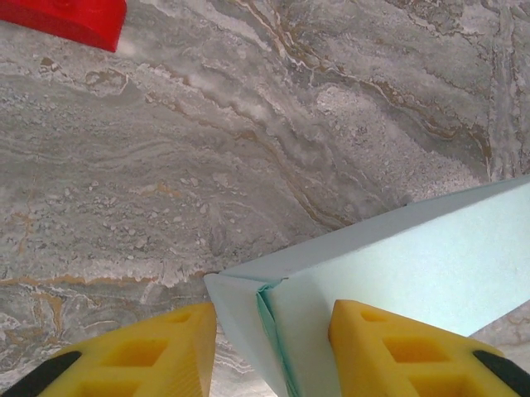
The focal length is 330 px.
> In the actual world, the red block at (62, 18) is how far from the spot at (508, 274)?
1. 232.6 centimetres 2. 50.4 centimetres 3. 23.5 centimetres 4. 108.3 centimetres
3. 23.5 centimetres
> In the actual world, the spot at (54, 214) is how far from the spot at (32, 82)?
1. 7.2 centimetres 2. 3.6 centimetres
1. 7.2 centimetres
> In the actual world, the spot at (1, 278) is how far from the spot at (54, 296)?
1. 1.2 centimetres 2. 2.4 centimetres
2. 2.4 centimetres
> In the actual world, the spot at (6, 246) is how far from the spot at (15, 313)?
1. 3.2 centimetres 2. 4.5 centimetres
1. 3.2 centimetres
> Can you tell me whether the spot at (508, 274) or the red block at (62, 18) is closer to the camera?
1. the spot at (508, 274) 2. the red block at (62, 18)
1. the spot at (508, 274)
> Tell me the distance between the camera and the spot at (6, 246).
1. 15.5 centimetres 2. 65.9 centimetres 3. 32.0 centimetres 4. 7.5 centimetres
1. 15.5 centimetres
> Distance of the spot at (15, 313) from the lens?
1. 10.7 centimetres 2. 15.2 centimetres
2. 15.2 centimetres
